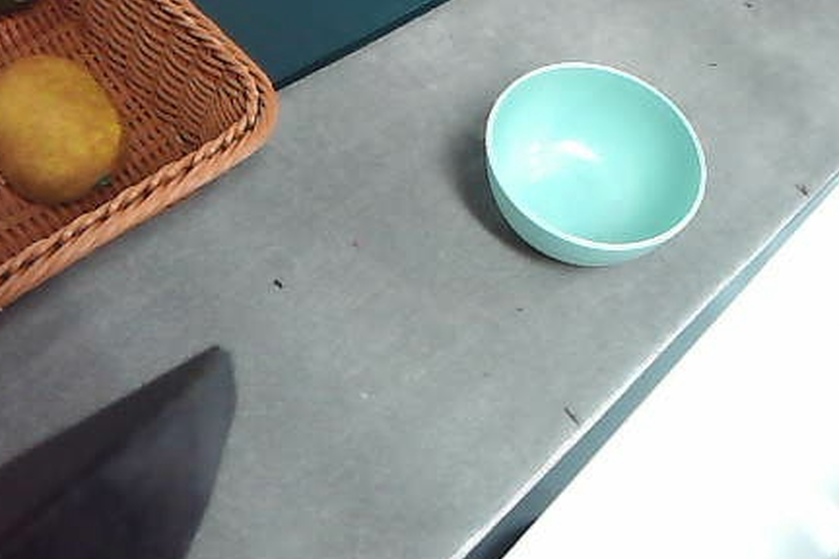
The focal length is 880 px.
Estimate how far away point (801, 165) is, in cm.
56.5
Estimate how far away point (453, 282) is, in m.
0.458
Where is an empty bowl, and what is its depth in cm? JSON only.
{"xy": [593, 165], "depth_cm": 51.5}
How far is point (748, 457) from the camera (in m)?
0.439
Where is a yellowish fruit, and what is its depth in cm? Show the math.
Location: (45, 125)
Opposite edges: (13, 62), (89, 194)
Size in pixels = √((89 - 13)² + (194 - 62)²) = 152 px
True size ≈ 6.8 cm
Distance from the camera = focal length × true size / size in pixels = 880 × 6.8 / 152 = 39.4 cm
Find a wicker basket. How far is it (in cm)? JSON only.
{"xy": [202, 76], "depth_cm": 43.5}
